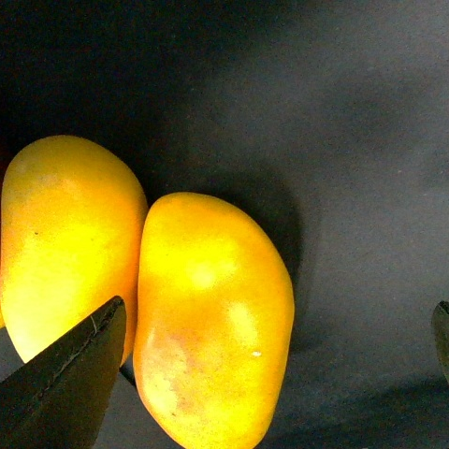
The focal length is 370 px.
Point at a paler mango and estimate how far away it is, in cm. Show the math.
Location: (69, 243)
Edges: (1, 246), (138, 254)
Size in pixels = √((138 - 1)² + (254 - 246)²) = 137 px
True size ≈ 4.7 cm
Depth = focal length × true size / size in pixels = 370 × 4.7 / 137 = 12.7 cm
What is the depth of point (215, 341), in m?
0.126
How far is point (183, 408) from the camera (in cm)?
13.7
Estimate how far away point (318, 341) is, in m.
0.178
